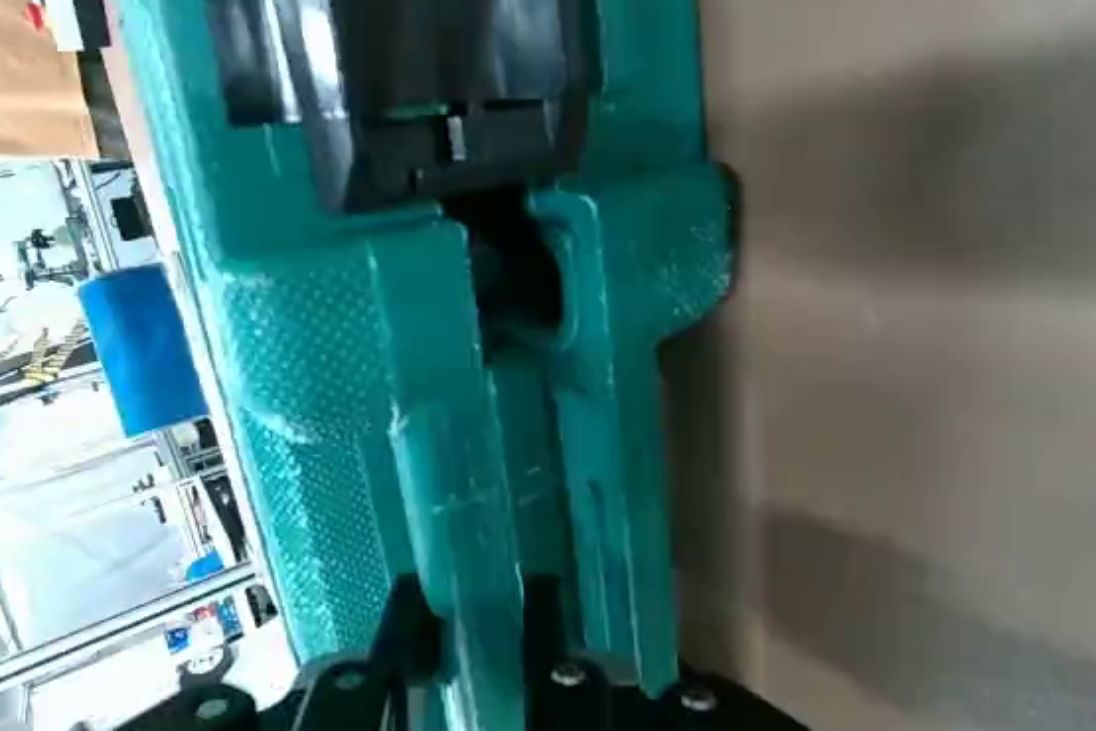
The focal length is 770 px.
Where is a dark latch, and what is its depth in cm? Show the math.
Location: (415, 40)
Edges: (213, 55), (594, 13)
Size in pixels = √((594 - 213)² + (55 - 13)²) = 383 px
True size ≈ 5.5 cm
Distance from the camera = focal length × true size / size in pixels = 770 × 5.5 / 383 = 11.1 cm
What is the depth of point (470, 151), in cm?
11.4
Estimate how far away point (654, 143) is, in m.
0.143
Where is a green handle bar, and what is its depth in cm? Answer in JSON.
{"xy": [482, 457], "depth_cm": 12.9}
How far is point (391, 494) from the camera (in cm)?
15.3
